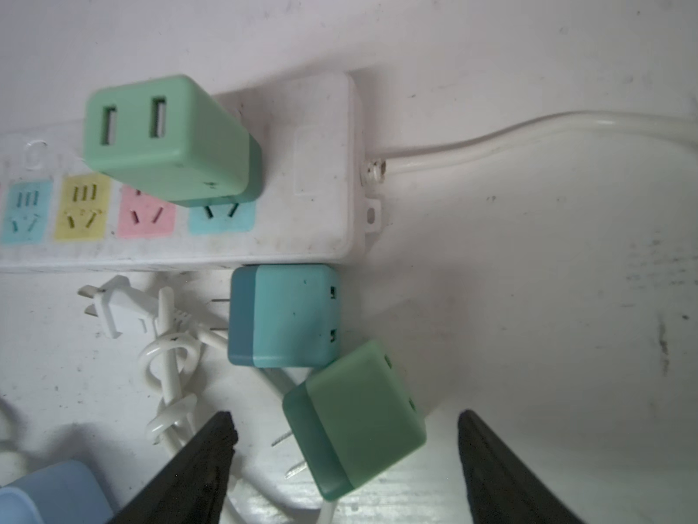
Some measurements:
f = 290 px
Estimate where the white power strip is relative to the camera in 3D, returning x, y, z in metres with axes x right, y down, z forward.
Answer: -0.009, -0.030, 0.123
